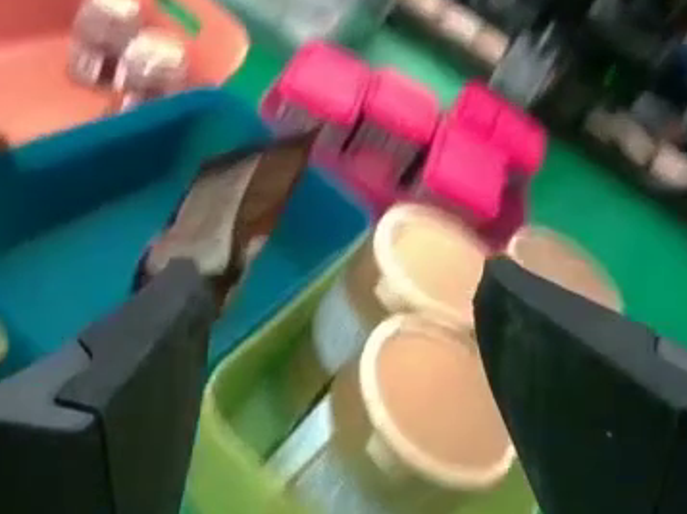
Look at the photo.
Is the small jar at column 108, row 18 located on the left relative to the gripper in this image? Yes
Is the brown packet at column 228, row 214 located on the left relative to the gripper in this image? Yes
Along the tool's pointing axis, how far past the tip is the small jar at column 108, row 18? 31.9 centimetres
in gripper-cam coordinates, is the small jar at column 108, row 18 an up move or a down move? Up
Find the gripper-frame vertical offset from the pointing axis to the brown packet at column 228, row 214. 4.3 centimetres down
